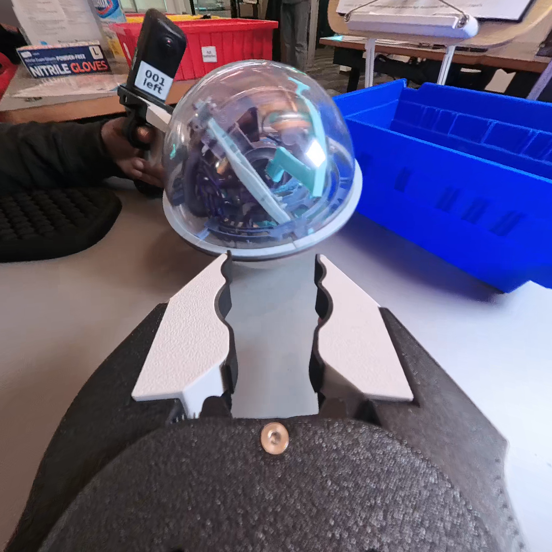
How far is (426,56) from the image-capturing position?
1295mm

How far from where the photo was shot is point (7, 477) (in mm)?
138

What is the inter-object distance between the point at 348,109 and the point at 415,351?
355mm

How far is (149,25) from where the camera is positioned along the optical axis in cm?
25.8

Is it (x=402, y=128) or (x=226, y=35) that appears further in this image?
(x=226, y=35)

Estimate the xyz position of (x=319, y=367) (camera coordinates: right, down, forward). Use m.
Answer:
(0.014, 0.029, 0.073)

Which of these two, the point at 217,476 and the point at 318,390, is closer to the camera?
the point at 217,476

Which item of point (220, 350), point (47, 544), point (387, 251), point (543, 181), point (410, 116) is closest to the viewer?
point (47, 544)

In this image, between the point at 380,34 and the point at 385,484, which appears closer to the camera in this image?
the point at 385,484

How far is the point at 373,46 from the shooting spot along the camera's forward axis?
16.61 inches

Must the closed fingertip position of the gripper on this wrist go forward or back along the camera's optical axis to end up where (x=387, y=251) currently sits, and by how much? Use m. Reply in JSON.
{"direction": "forward", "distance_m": 0.105}

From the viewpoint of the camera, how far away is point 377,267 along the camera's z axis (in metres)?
0.243

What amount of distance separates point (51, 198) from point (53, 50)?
2.454 ft

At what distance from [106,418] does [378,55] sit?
2.346 m

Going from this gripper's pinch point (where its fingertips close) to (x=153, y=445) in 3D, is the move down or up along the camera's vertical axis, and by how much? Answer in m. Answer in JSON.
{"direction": "down", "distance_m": 0.050}

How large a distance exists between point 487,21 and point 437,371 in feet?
1.535

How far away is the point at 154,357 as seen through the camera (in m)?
0.071

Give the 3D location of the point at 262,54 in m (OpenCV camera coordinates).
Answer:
(-0.040, -0.674, 0.706)

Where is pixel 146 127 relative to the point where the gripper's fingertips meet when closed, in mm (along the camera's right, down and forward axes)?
(-147, -155, 112)

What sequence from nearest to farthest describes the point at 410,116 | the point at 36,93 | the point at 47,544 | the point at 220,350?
the point at 47,544 < the point at 220,350 < the point at 410,116 < the point at 36,93

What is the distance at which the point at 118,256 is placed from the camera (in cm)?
26.0

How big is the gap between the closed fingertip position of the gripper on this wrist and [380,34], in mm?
471

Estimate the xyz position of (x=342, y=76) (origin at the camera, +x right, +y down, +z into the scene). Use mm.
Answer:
(1124, -3366, 3910)

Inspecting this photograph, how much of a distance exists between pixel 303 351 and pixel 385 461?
141 mm

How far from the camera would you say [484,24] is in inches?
11.56

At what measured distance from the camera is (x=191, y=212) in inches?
5.99

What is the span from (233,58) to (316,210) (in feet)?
2.654
